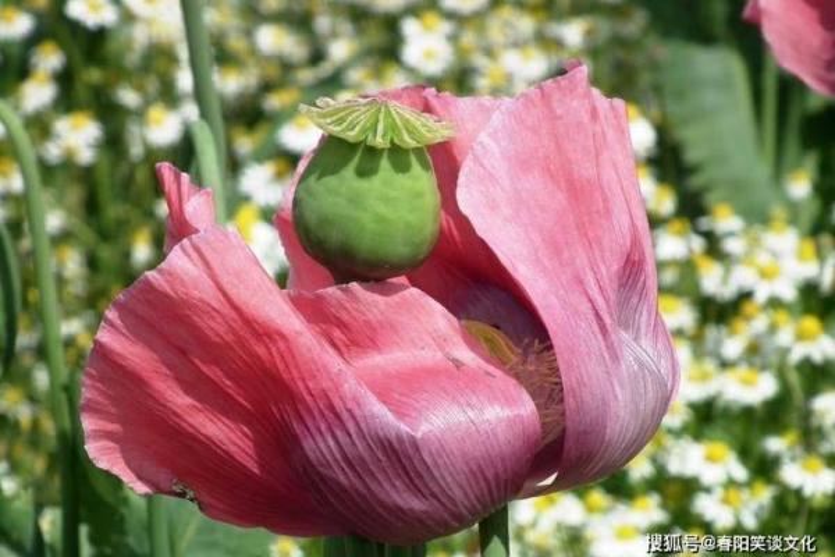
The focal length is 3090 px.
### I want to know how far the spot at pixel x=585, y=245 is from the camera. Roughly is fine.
I'd estimate 21 inches.

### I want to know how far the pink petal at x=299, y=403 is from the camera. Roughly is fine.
I'd estimate 20 inches.

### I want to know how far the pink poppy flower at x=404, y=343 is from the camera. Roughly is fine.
I'd estimate 20 inches.

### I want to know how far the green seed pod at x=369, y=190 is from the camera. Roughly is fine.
I'd estimate 20 inches.

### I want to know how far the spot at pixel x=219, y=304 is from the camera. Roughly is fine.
I'd estimate 20 inches.

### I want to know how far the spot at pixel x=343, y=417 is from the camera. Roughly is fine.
I'd estimate 20 inches.

